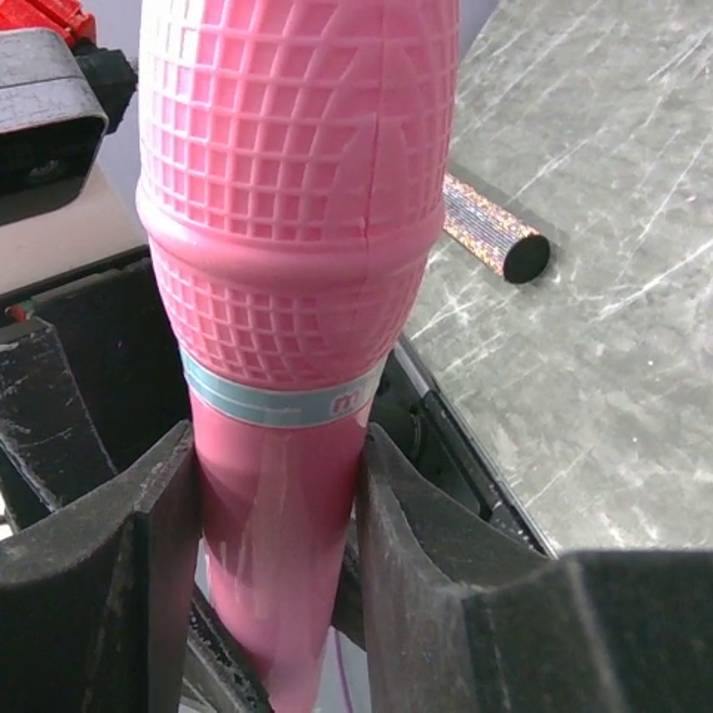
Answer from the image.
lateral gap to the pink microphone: right 0.5 centimeters
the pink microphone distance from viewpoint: 7.4 centimeters
